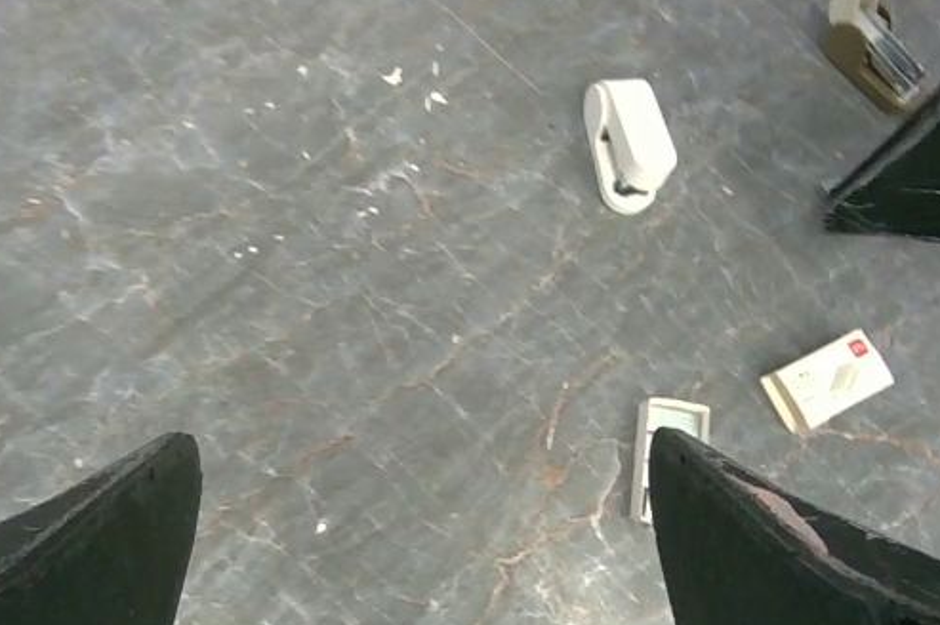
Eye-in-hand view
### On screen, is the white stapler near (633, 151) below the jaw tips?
No.

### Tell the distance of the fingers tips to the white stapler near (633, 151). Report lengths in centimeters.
Around 27.5 cm.

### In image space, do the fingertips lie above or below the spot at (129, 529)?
Above.

